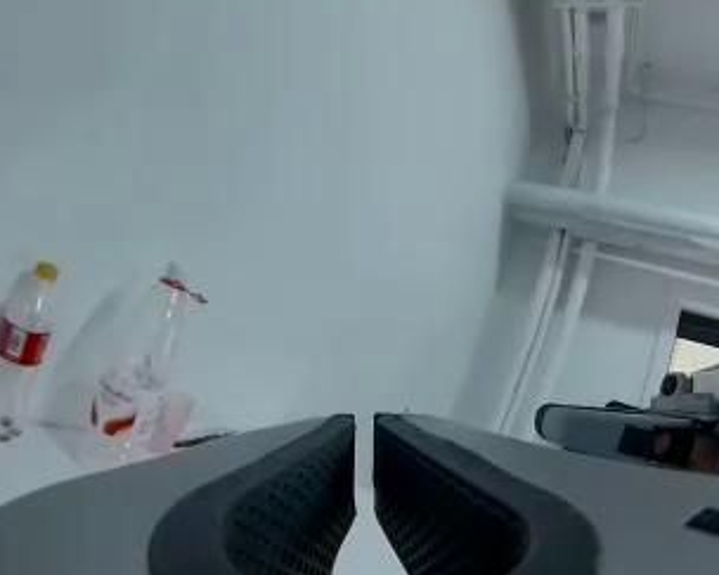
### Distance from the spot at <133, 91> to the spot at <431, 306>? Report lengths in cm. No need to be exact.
122 cm

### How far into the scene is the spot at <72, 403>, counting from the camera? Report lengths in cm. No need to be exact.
45 cm

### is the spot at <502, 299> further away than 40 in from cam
yes

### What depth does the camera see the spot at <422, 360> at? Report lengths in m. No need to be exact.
1.49 m

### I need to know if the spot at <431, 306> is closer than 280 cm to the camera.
yes

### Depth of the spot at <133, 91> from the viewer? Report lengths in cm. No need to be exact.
39 cm

